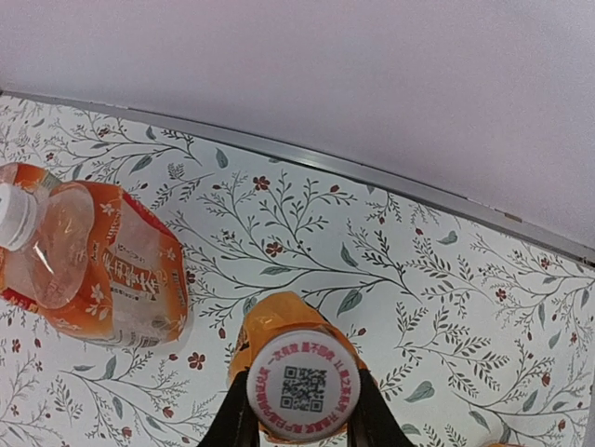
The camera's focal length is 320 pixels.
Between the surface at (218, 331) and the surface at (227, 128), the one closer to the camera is the surface at (218, 331).
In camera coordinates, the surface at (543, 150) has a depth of 24.1 centimetres.
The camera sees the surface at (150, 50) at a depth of 27.9 centimetres.
